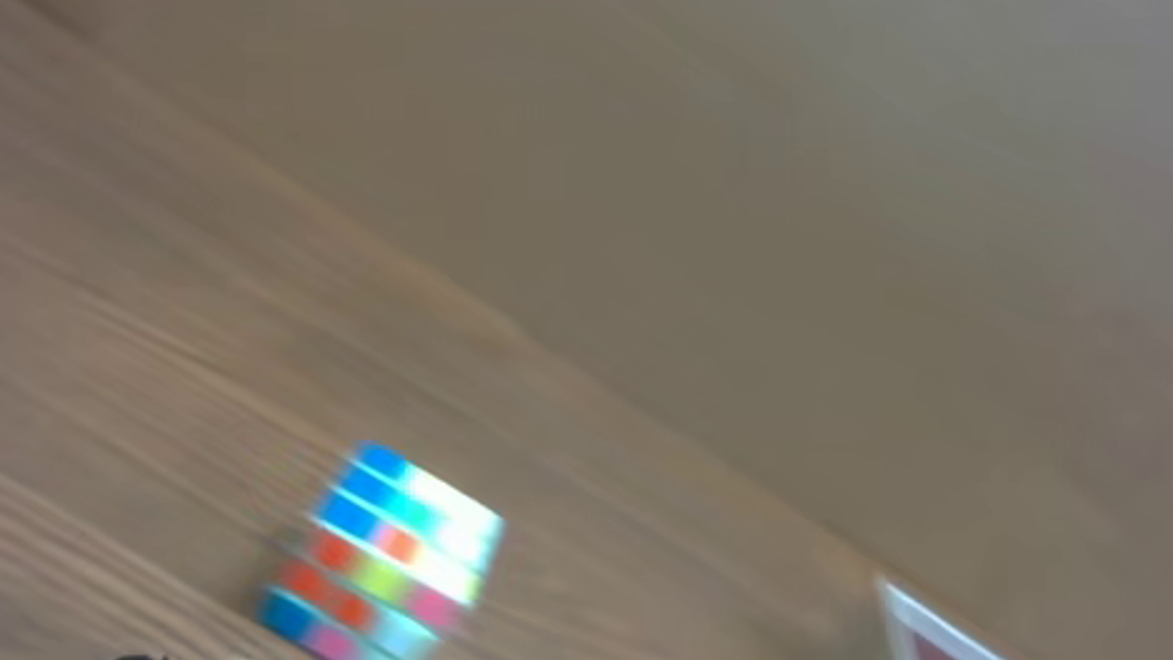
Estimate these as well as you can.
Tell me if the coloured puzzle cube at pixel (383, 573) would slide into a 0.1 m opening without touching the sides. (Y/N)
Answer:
Y
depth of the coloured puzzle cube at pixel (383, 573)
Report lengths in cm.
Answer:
27.3
